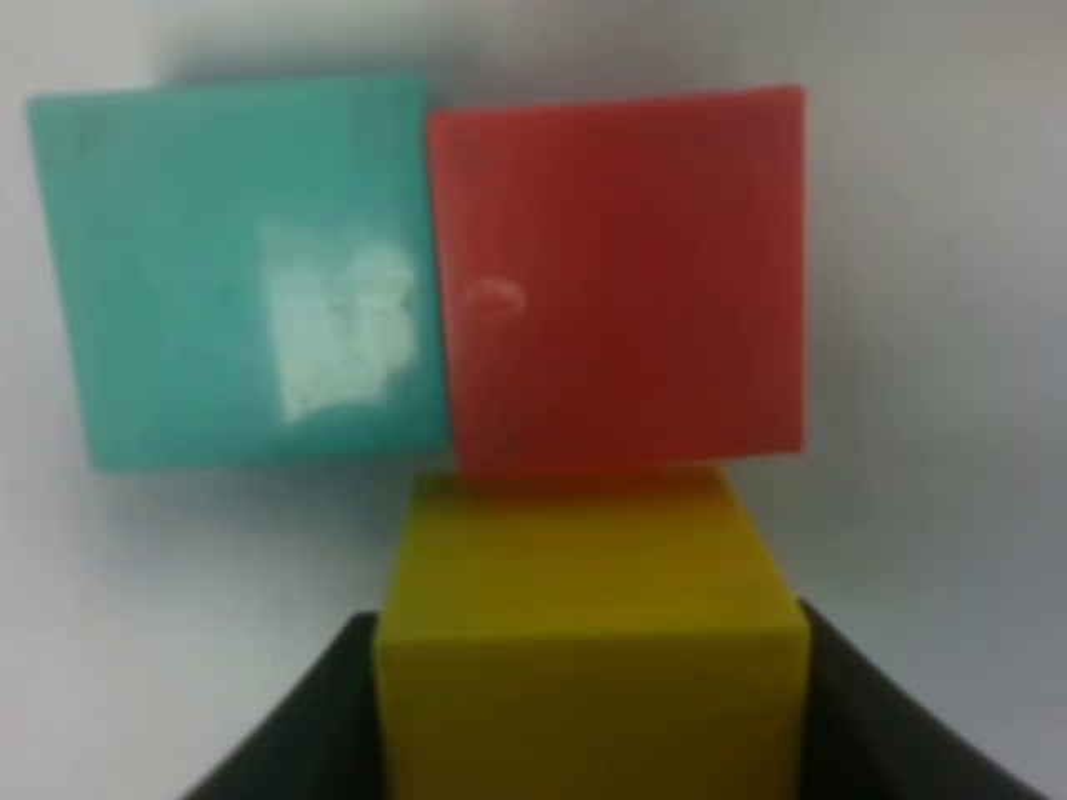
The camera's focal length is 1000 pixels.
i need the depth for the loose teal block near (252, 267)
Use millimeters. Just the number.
109
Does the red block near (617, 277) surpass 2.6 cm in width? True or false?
True.
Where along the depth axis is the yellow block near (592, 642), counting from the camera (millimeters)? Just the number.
96
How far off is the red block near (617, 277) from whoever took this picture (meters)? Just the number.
0.106
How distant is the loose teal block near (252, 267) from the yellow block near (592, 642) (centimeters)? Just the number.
5.4
